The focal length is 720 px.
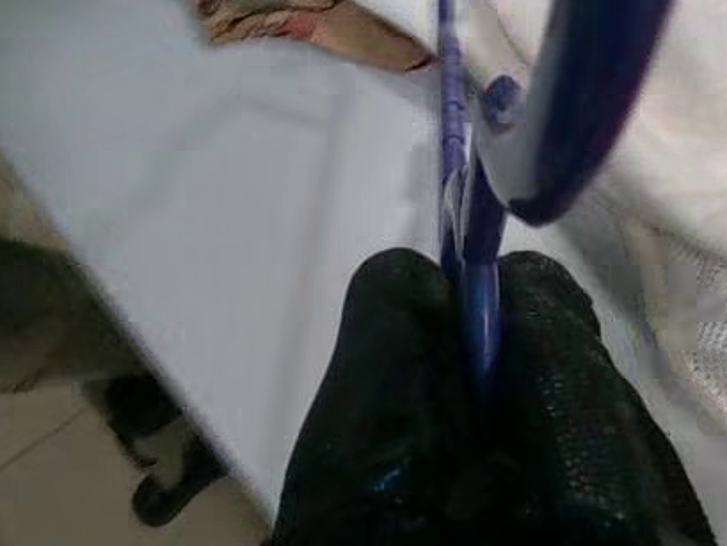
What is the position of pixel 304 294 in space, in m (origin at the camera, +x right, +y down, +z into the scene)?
(-0.020, 0.007, 0.253)

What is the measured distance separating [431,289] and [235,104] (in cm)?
24.0

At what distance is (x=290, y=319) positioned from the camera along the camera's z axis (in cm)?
24.9

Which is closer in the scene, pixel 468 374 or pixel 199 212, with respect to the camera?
pixel 468 374

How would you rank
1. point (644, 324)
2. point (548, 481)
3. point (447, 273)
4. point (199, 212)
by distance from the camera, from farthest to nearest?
point (199, 212)
point (644, 324)
point (447, 273)
point (548, 481)

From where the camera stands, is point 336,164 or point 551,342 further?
point 336,164

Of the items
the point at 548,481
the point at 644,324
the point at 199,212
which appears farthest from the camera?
the point at 199,212

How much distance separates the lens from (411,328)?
0.238 feet

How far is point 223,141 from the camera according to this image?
0.290 meters

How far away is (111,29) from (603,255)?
0.237 meters

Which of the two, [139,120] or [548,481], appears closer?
[548,481]

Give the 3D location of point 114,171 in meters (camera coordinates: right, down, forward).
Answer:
(-0.097, -0.040, 0.285)

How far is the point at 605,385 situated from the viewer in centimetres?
6.7

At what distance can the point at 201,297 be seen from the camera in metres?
0.255

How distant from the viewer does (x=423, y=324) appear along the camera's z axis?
73 mm

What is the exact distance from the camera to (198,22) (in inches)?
12.75

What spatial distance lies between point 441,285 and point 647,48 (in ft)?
0.111

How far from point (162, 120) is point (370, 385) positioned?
0.254 metres

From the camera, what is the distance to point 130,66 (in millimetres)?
313

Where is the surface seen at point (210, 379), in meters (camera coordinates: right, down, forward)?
(-0.050, 0.035, 0.240)

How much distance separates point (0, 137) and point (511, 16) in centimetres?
21.0

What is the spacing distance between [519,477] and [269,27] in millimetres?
288

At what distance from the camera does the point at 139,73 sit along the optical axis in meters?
0.310
